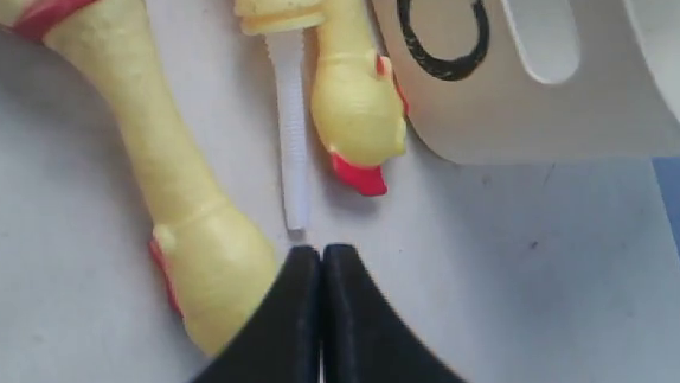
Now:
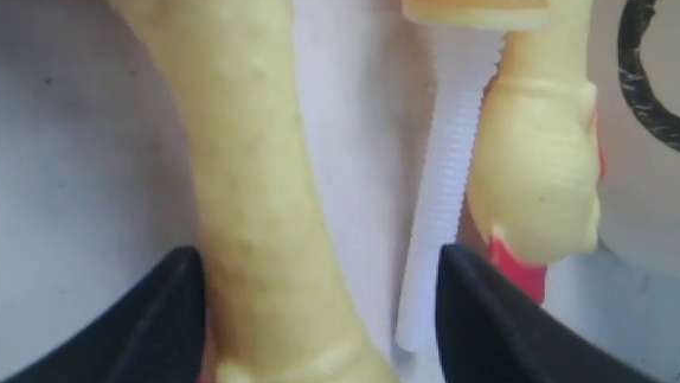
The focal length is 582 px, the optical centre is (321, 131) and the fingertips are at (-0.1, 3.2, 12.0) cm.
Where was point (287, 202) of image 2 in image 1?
[168, 135]
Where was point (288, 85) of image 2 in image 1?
[158, 78]
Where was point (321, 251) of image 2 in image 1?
[194, 158]
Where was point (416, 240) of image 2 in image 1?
[284, 162]
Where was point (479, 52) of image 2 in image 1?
[289, 44]
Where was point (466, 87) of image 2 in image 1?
[288, 65]
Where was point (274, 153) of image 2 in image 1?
[156, 112]
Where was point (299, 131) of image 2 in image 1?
[169, 99]
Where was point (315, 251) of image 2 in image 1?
[189, 158]
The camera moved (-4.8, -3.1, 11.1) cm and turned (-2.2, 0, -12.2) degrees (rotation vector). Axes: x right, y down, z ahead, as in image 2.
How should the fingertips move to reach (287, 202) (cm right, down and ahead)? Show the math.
Same point in image 1: (168, 135)
Lens distortion: small
With the camera's turn undone = (168, 135) rotated by (2.2, 0, 12.2) degrees = (173, 80)
Shift in y = 80 - 202 = -122 px
Pixels from centre = 80 - 131 = -51 px
Depth = (focal length * move down - pixels from centre * move ahead) / shift = (582 * (-3.1) - (-51) * 11.1) / (-122) = (-1804.2 - (-566.1)) / (-122) = -1238.1 / (-122) = 10.1 cm
Right of the camera = (x - centre x) * depth / focal length = (287 - 321) * 10.1 / 582 = -0.6 cm
Down from the camera = (y - centre y) * depth / focal length = (202 - 131) * 10.1 / 582 = 1.2 cm
Offset = (right, down, depth) - fingertips = (-0.6, 1.2, 10.1) - (-0.1, 3.2, 12.0) = (-0.5, -2.0, -1.9) cm
Would the fingertips close on that exact spot? no
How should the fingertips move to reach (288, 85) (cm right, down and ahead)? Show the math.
Same point in image 1: (158, 78)
Lens distortion: small
With the camera's turn undone = (158, 78) rotated by (2.2, 0, 12.2) degrees = (174, 22)
Shift in x = 174 - 288 = -114 px
Pixels from centre = 174 - 321 = -147 px
Depth = (focal length * move right - pixels from centre * move ahead) / shift = (582 * (-4.8) - (-147) * 11.1) / (-114) = (-2793.6 - (-1631.7)) / (-114) = -1161.9 / (-114) = 10.2 cm
Right of the camera = (x - centre x) * depth / focal length = (288 - 321) * 10.2 / 582 = -0.6 cm
Down from the camera = (y - centre y) * depth / focal length = (85 - 131) * 10.2 / 582 = -0.8 cm
Offset = (right, down, depth) - fingertips = (-0.6, -0.8, 10.2) - (-0.1, 3.2, 12.0) = (-0.5, -4.0, -1.8) cm
Would the fingertips close on that exact spot? no
